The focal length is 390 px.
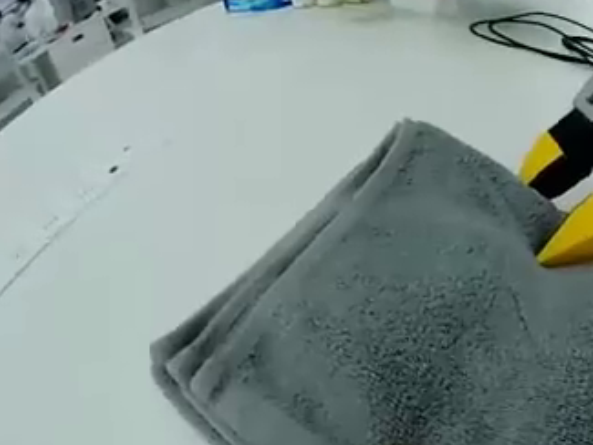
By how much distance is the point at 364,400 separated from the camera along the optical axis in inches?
4.74

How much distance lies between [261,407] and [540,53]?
51.5cm

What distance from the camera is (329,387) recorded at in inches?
4.96

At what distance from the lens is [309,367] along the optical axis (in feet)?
0.43

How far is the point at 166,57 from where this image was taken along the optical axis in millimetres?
580

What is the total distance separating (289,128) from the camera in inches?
12.20

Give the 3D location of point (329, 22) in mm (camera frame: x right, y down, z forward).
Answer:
(41, -316, 548)

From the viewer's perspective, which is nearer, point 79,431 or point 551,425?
point 551,425

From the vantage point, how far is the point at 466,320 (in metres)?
0.13

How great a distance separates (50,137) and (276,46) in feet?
1.11

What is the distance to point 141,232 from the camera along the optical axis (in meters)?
0.25

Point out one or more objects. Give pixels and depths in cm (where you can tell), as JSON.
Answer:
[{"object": "towel", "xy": [409, 325], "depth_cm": 13.4}, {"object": "black cable", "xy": [546, 37]}, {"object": "white bench", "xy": [117, 225], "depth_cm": 26.6}]

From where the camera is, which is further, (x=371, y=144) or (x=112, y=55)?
(x=112, y=55)

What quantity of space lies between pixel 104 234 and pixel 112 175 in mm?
83

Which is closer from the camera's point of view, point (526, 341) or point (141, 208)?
point (526, 341)

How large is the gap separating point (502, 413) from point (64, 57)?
105.50 inches

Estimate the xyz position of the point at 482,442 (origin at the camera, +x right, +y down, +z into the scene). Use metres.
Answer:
(0.062, 0.071, 0.103)

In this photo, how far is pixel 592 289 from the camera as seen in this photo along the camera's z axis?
12.9 centimetres
